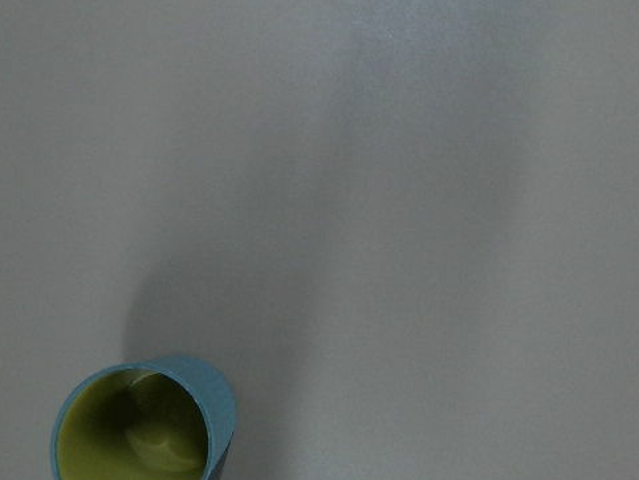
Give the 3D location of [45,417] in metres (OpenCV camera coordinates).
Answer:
(-0.181, 0.117, 0.397)

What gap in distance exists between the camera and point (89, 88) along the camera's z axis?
0.420m

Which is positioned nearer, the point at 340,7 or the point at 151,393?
the point at 151,393

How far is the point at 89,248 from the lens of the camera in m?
0.408

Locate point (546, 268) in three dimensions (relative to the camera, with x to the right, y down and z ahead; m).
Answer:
(0.147, 0.018, 0.406)

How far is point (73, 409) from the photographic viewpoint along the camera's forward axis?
1.008 feet

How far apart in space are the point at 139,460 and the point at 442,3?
362mm

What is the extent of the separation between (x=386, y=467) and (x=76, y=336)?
0.221 metres

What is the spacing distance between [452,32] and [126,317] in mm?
292

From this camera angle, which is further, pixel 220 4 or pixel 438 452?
pixel 220 4

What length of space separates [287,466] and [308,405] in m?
0.041

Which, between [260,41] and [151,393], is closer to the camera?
[151,393]

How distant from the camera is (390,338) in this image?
15.83 inches

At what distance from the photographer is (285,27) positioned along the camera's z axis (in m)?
0.423

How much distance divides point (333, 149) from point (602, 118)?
179 mm

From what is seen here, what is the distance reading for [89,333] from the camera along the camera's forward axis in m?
0.403

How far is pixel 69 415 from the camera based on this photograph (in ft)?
0.998

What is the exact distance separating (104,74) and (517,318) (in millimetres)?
324

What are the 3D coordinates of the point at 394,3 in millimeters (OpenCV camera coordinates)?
(51, -163, 424)

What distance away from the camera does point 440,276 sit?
40.6 centimetres

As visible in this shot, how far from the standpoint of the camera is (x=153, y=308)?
404mm
